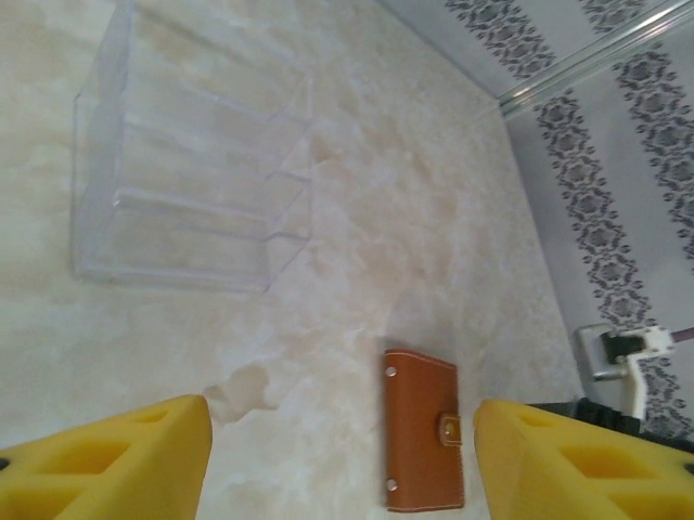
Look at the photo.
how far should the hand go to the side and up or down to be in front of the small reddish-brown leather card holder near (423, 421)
About 57mm right and 159mm down.
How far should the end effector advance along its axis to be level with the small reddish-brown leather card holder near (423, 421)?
Looks like 151mm.
